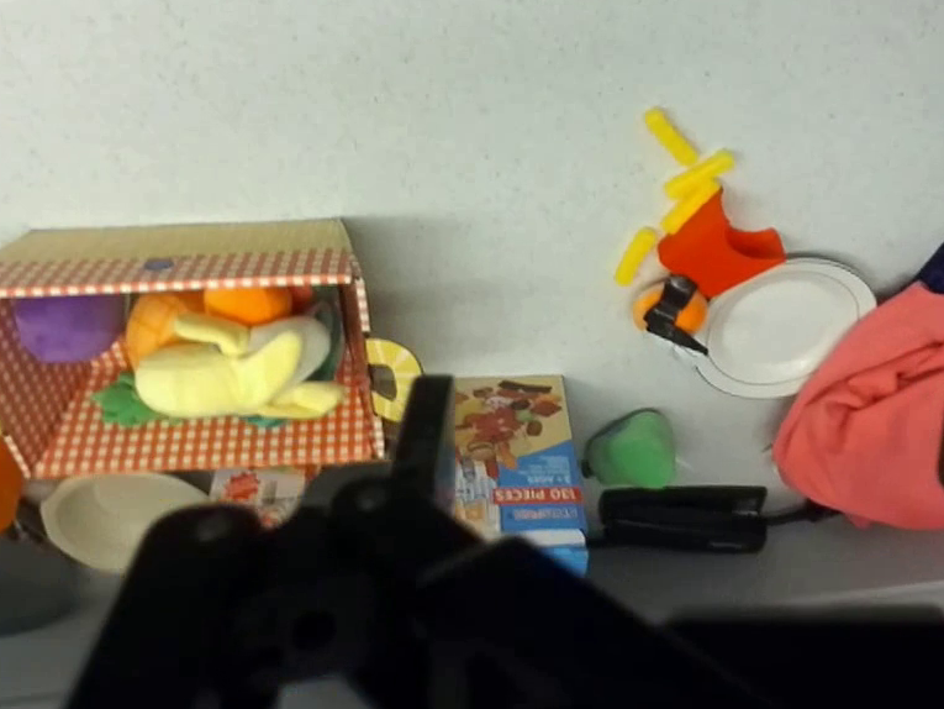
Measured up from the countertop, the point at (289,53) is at 0.0cm.
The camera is 55.5cm above the countertop.
